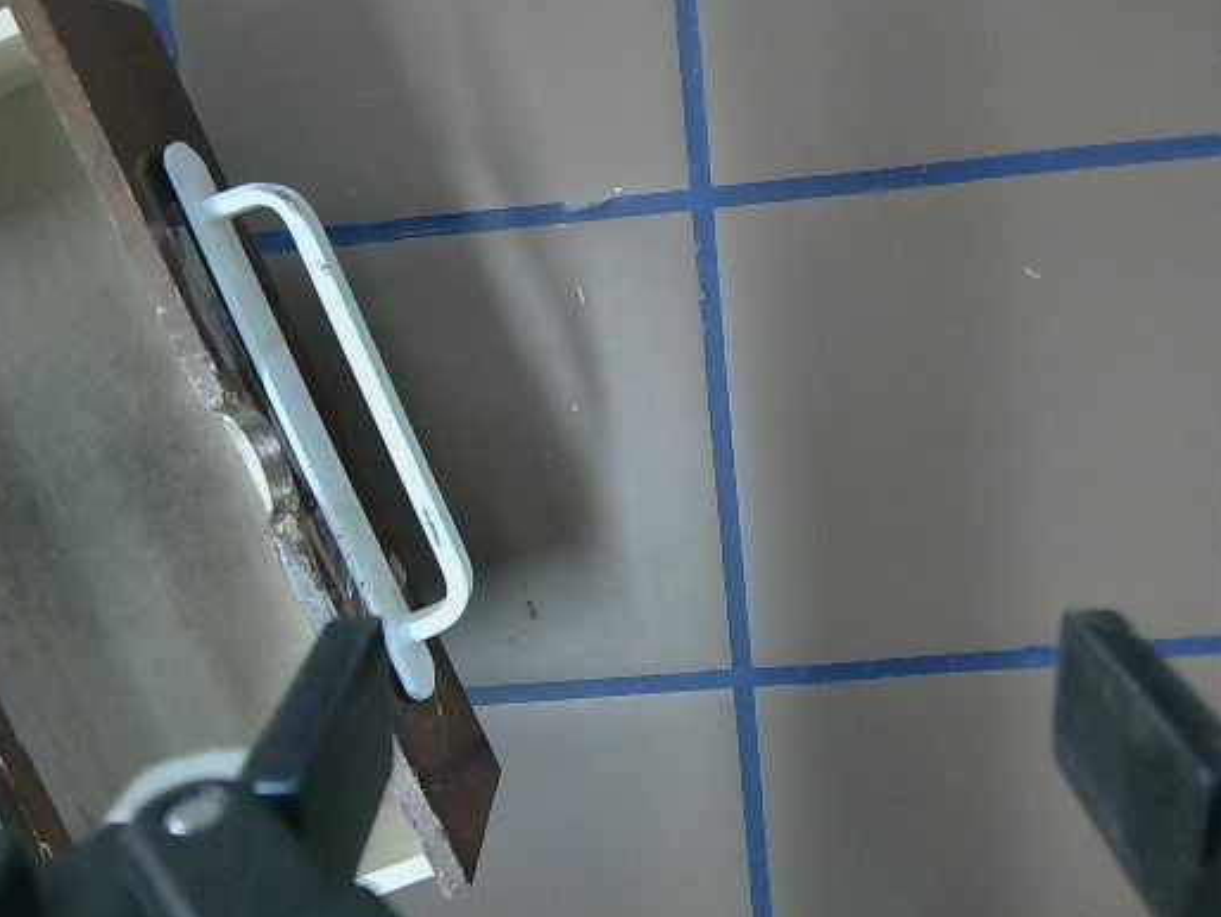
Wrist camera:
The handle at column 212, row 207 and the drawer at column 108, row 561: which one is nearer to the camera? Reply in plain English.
In the comparison between the handle at column 212, row 207 and the drawer at column 108, row 561, the closer to the camera is the handle.

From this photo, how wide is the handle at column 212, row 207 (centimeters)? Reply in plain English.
Width-wise, the handle at column 212, row 207 comes in at 3.7 centimeters.

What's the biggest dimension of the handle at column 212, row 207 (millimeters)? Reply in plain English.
The estimated length of the handle at column 212, row 207 is 164 millimeters.

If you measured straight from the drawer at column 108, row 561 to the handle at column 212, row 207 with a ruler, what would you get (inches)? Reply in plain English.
Taking depth into account, the drawer at column 108, row 561 and the handle at column 212, row 207 are 6.0 inches apart.

